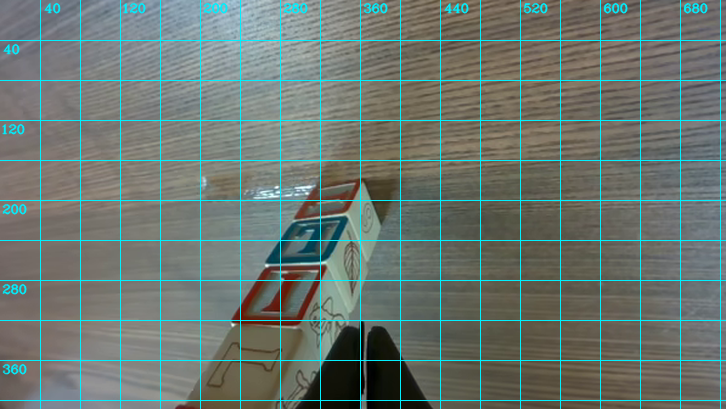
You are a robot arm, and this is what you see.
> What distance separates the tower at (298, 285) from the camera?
15 centimeters
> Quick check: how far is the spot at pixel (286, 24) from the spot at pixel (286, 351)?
13 centimeters
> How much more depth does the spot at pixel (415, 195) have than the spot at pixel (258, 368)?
8 centimeters
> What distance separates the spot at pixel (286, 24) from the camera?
16 centimeters
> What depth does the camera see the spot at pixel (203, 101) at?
20 centimeters
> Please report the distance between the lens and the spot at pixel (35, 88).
22 centimeters
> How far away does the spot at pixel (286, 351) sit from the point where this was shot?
12 centimeters
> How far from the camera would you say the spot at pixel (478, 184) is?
18 centimeters
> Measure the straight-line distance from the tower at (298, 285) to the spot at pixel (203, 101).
11 centimeters
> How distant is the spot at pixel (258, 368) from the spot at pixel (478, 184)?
12 centimeters
